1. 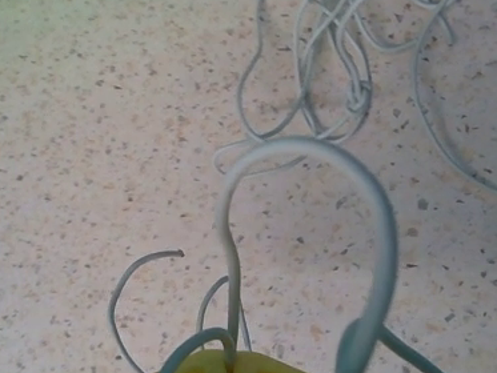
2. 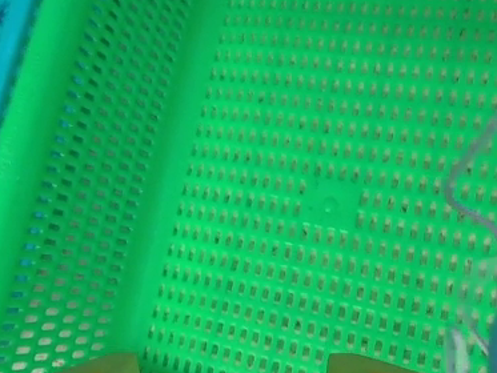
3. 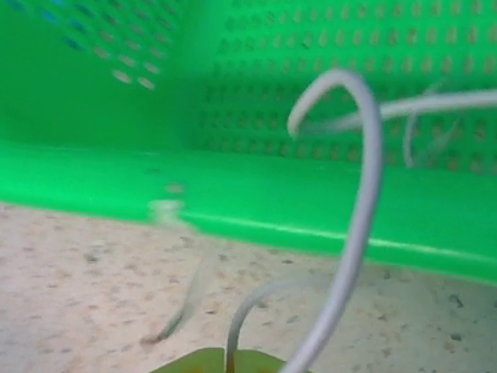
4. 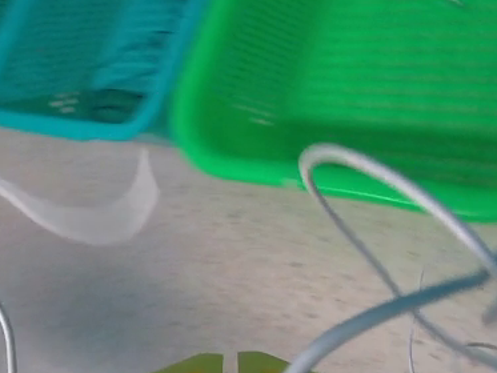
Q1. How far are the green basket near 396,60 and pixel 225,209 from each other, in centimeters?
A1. 17.4 centimeters.

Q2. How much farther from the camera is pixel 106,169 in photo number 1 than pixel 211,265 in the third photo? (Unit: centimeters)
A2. 4.8 centimeters.

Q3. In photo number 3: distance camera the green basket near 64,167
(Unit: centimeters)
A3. 10.9 centimeters.

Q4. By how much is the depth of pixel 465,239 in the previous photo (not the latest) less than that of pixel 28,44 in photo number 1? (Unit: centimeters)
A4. 20.3 centimeters.

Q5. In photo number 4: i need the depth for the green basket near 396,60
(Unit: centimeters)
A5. 39.1 centimeters.

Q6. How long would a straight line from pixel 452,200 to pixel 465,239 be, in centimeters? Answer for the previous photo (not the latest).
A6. 0.6 centimeters.

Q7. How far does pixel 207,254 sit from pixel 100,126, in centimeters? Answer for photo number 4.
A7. 13.0 centimeters.

